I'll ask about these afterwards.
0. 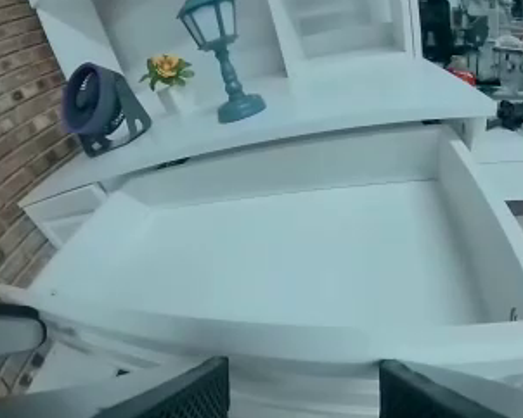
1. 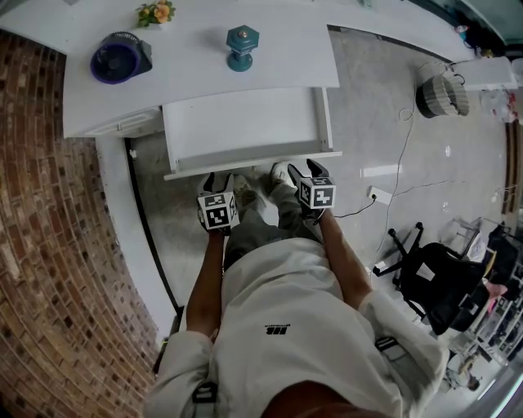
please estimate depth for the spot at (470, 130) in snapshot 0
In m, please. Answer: around 0.242m
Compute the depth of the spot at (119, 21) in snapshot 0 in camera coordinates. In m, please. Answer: around 0.859m
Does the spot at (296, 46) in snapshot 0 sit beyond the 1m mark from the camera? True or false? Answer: false
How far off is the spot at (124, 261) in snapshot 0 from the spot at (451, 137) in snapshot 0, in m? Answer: around 0.502m
